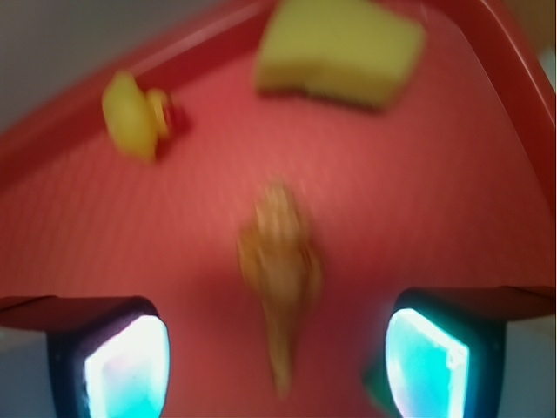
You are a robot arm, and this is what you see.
distance the surface at (484, 127) to the surface at (439, 110): 0.9 inches
the surface at (484, 127) range from camera: 4.9 inches
farther item, the surface at (199, 225) vs the surface at (366, 33): the surface at (199, 225)
the surface at (207, 120) depth: 5.3 inches
3D distance between the surface at (90, 295) and the surface at (207, 120): 4.0 inches
estimated depth of the surface at (90, 295): 5.3 inches
